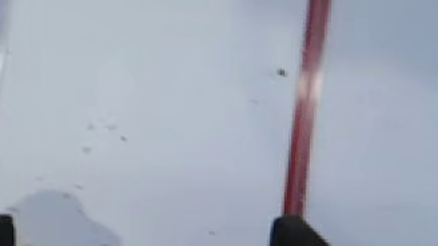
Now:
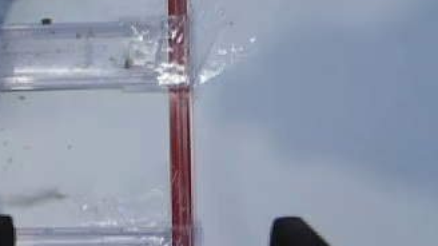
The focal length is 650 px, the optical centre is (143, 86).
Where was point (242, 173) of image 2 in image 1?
out of view
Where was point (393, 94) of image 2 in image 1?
out of view
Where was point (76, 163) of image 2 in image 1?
out of view
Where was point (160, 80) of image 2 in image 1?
out of view
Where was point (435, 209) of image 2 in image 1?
out of view
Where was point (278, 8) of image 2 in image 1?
out of view
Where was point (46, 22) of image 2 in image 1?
out of view
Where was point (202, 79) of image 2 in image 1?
out of view
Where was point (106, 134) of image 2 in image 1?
out of view
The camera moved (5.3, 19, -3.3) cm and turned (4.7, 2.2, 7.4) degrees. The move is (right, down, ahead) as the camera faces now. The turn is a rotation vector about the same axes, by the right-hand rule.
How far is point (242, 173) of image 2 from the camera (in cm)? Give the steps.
Same point in image 1: out of view, so can't triangulate
Estimated depth ≈ 32.8 cm
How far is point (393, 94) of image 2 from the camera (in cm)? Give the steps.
Same point in image 1: out of view, so can't triangulate
Estimated depth ≈ 32.7 cm
